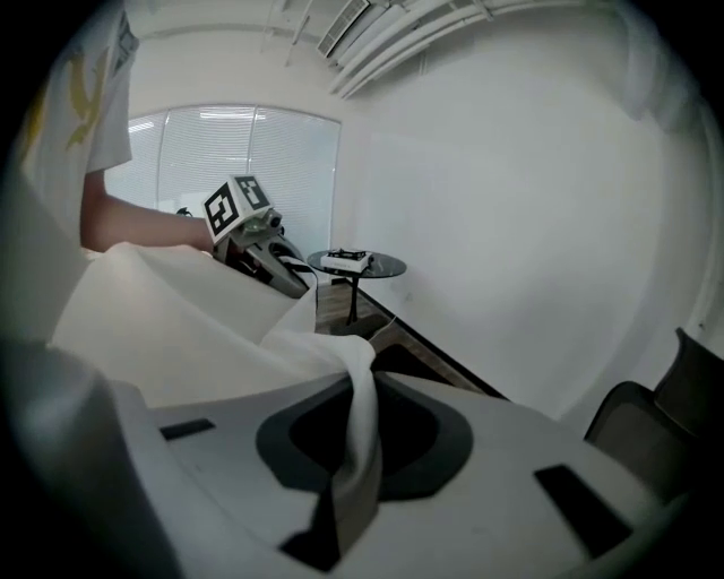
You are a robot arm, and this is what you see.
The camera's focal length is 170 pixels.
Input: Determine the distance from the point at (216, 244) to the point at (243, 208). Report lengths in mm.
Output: 65
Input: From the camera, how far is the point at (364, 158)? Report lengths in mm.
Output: 1882
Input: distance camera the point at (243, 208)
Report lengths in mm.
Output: 166
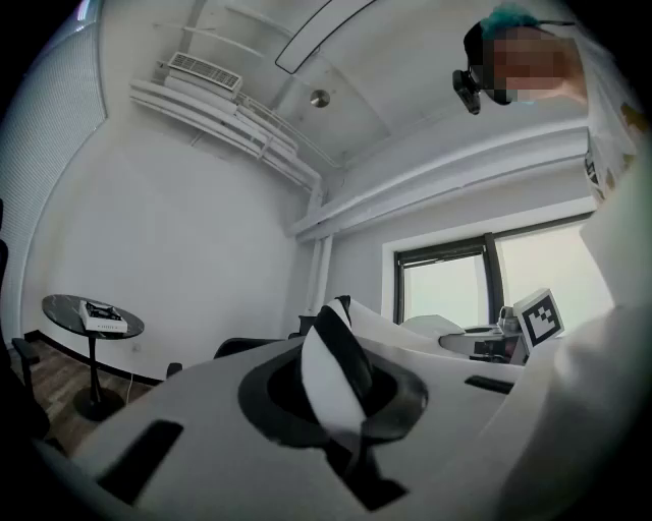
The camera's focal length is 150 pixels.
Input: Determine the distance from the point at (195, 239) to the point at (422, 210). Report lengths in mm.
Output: 2309
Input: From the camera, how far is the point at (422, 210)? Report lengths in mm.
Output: 1306
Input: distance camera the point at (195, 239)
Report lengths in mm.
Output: 1313
